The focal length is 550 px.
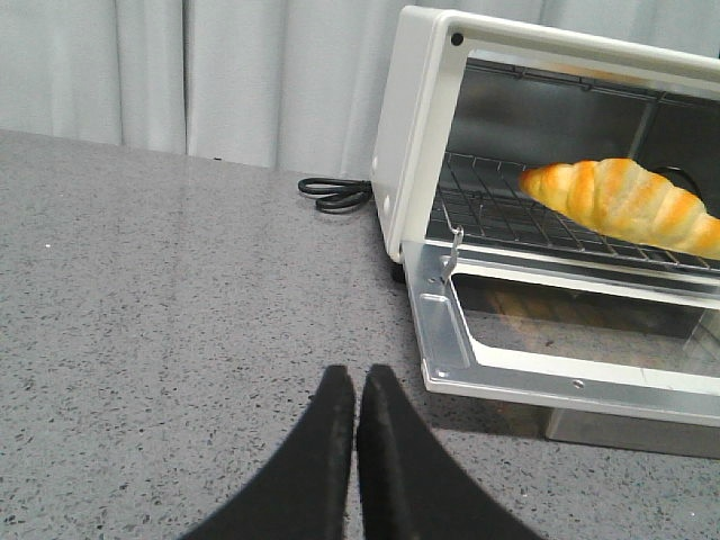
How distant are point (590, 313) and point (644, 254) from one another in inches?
2.46

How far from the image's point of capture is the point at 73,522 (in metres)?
0.217

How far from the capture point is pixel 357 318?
38.7cm

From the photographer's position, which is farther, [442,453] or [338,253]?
[338,253]

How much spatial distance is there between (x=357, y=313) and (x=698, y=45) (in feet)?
1.871

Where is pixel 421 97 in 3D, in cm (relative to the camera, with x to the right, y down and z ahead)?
(4.1, -10.1, 37.3)

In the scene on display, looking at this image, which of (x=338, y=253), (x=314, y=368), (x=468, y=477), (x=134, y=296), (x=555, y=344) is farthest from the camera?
(x=338, y=253)

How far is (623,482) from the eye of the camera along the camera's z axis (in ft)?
0.936

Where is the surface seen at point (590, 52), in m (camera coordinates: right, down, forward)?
(0.148, -0.126, 0.361)

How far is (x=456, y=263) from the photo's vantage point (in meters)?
0.366

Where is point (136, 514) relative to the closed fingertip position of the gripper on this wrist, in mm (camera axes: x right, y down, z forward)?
(-89, 74, 108)

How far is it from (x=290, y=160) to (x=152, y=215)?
222 mm

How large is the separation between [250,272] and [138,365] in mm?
131

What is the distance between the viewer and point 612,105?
1.928 ft

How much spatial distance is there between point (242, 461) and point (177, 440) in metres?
0.033

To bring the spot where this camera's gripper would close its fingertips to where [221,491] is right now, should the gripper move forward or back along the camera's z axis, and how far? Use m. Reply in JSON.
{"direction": "forward", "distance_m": 0.125}

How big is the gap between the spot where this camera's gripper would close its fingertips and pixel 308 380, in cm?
20.8

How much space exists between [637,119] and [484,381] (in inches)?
17.24

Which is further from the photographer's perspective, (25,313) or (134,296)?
(134,296)

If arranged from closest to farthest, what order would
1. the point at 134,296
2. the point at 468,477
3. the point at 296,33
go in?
the point at 468,477 < the point at 134,296 < the point at 296,33

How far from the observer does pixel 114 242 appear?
0.433m

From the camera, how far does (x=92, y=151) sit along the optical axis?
61.8cm

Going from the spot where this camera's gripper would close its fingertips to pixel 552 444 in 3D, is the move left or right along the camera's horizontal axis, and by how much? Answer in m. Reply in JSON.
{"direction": "right", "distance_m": 0.104}

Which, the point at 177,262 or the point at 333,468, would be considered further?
the point at 177,262

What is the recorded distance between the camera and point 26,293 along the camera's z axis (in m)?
0.352

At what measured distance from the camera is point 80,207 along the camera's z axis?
48.1cm

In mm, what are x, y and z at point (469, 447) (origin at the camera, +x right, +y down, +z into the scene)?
(57, 104, 290)
